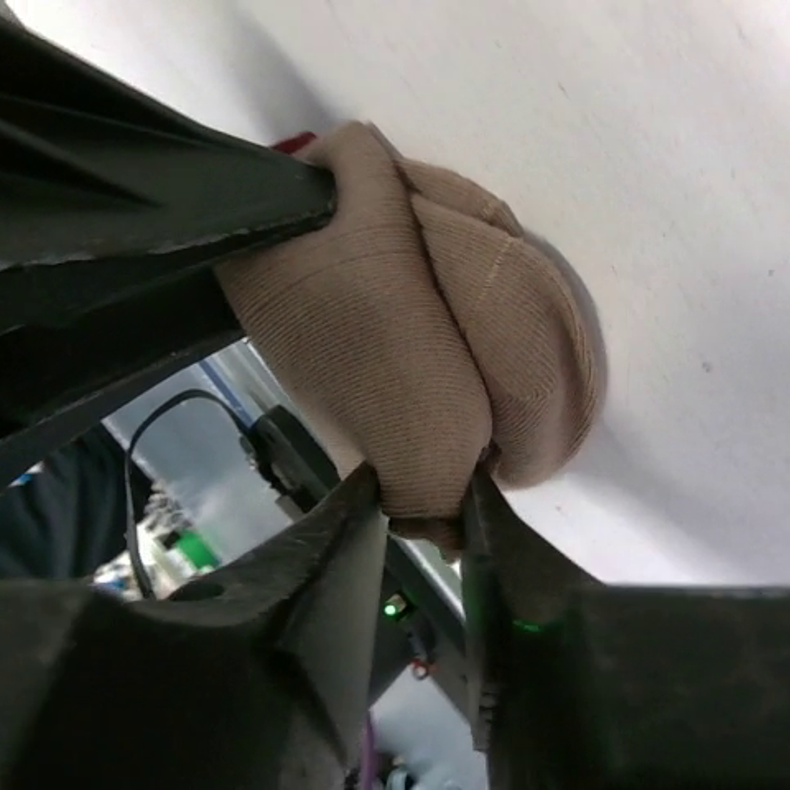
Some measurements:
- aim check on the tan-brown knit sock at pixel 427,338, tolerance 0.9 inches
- no
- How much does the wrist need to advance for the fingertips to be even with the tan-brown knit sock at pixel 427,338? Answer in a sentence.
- Along the gripper's pointing direction, the tan-brown knit sock at pixel 427,338 lies ahead of the fingertips by 0.7 centimeters.
